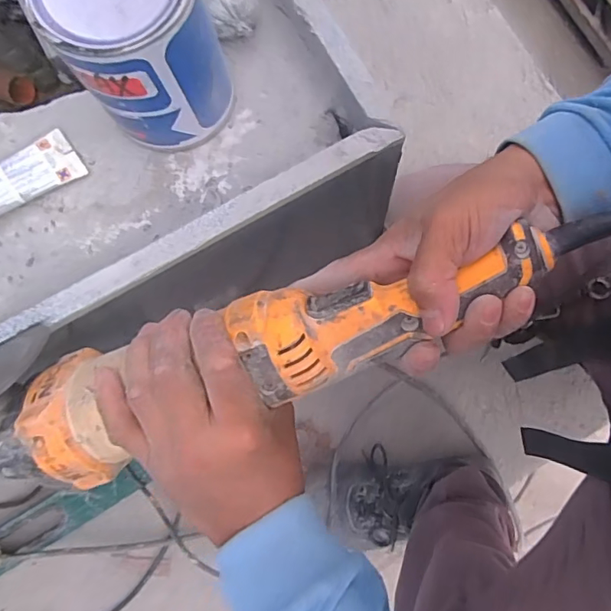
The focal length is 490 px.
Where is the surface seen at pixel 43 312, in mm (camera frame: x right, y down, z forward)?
(-179, 3, 361)

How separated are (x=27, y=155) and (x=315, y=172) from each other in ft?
0.770

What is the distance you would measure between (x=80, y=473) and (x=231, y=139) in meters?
0.263

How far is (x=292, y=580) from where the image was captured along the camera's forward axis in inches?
10.42

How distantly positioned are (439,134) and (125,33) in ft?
2.091

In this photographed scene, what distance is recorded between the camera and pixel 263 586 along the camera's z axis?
0.268 meters

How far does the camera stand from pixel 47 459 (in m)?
0.304

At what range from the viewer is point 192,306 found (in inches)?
31.12

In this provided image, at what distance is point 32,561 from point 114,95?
73.5 cm

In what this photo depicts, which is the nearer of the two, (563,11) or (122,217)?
(122,217)

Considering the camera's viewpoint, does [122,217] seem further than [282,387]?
Yes

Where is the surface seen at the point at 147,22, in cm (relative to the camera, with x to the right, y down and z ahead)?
(-9.3, -16.9, 29.0)

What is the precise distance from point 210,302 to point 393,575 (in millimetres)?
475

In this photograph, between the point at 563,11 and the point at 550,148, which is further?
the point at 563,11

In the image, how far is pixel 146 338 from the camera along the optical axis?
0.939 ft

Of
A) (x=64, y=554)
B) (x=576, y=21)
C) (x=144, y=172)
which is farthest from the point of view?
(x=576, y=21)

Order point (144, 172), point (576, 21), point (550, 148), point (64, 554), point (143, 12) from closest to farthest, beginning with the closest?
point (550, 148) → point (143, 12) → point (144, 172) → point (64, 554) → point (576, 21)

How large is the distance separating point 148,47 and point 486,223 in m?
0.222

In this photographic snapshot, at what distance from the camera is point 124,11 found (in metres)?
0.293

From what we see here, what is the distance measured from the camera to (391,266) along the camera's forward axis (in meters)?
0.278

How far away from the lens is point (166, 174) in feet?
1.341

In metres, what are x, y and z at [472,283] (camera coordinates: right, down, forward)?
(0.087, -0.012, 0.245)

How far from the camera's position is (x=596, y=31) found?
4.955 ft
